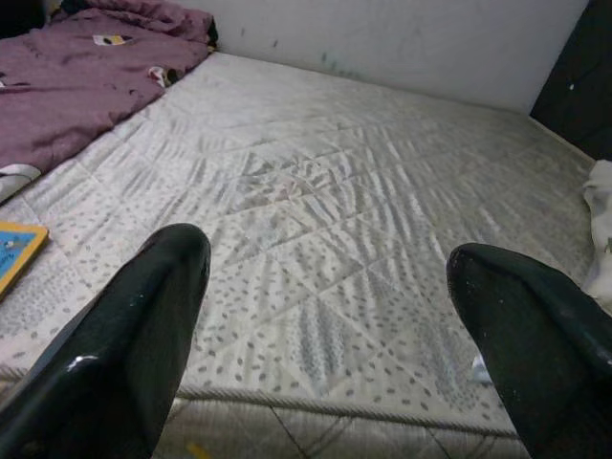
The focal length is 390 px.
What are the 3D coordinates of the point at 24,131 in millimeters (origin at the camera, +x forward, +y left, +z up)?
(584, 430, 146)

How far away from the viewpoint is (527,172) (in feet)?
3.122

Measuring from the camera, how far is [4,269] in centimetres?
38.2

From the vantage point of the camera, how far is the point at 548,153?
112.9cm

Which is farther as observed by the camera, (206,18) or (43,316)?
(206,18)

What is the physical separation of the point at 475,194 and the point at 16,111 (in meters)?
0.837

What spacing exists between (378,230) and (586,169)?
0.833 meters

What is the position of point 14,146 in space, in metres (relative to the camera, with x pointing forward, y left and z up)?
(0.538, 0.409, 0.114)

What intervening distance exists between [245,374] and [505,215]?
587mm

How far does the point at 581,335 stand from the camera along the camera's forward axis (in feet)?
0.198

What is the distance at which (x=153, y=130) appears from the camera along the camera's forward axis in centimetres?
72.9

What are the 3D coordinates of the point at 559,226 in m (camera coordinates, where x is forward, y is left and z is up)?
(0.740, -0.479, 0.005)

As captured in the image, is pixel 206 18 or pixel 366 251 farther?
pixel 206 18

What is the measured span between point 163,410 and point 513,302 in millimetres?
71

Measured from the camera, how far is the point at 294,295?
1.453 ft

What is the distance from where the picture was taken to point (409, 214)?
0.651m

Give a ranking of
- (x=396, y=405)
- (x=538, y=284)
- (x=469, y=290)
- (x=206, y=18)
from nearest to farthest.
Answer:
(x=538, y=284) → (x=469, y=290) → (x=396, y=405) → (x=206, y=18)

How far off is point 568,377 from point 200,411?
31.8cm

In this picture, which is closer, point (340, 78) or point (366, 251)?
point (366, 251)

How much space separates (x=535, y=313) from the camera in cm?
6.9

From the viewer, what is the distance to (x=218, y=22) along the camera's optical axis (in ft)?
4.238

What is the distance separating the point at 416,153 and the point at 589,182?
0.366 metres

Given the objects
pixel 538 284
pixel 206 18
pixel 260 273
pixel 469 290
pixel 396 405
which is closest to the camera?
pixel 538 284
